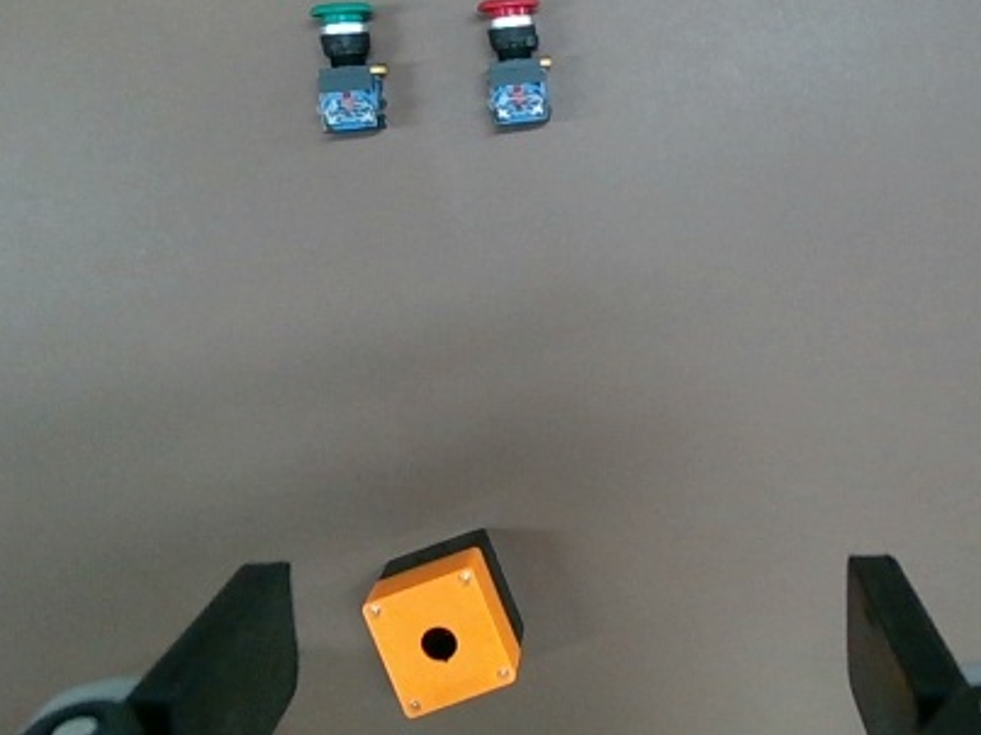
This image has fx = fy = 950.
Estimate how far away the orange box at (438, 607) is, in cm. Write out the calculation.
Physical size ≈ 9.8 cm
Opposite edges: (418, 550), (470, 697)
Size in the image = √((470 − 418)² + (697 − 550)²) = 156 px
Depth = focal length × physical size ÷ size in the image = 950 × 9.8 ÷ 156 = 59.7 cm
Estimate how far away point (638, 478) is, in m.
0.631
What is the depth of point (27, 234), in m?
0.611
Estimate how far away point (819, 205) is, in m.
0.615
